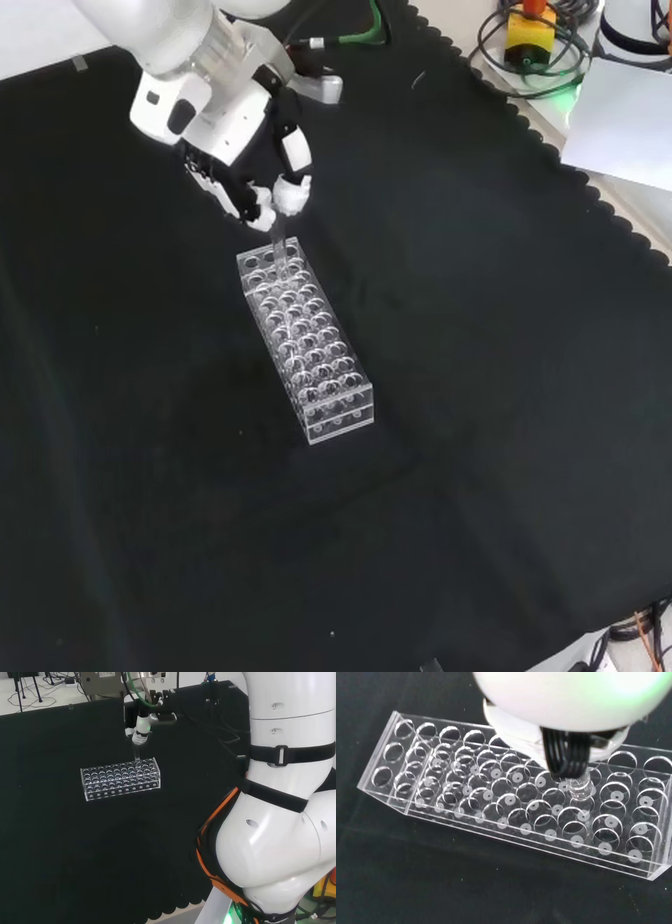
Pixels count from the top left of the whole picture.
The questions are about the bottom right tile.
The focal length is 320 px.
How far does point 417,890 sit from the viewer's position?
29.2cm

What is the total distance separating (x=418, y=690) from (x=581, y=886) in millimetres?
284

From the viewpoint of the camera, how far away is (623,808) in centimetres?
26.4

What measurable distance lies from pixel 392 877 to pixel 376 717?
0.193m

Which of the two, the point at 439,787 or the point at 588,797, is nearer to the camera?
the point at 588,797

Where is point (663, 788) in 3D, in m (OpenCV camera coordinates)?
(0.126, -0.008, 0.258)

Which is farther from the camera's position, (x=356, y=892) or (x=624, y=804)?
(x=356, y=892)

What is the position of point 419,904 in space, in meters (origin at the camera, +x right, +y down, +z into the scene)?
(-0.076, 0.094, 0.286)

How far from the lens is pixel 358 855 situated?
0.319 m

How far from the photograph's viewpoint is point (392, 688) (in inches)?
15.42

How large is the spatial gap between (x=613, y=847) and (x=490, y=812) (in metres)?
0.108

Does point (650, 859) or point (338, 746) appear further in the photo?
point (338, 746)

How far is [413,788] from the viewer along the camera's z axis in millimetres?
307

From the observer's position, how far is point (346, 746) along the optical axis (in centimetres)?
37.6

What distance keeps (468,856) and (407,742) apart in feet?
0.389

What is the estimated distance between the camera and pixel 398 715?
0.285m

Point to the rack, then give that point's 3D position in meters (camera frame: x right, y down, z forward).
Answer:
(509, 806), at (0.004, 0.007, 0.287)

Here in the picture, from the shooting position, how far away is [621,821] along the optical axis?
0.860 ft
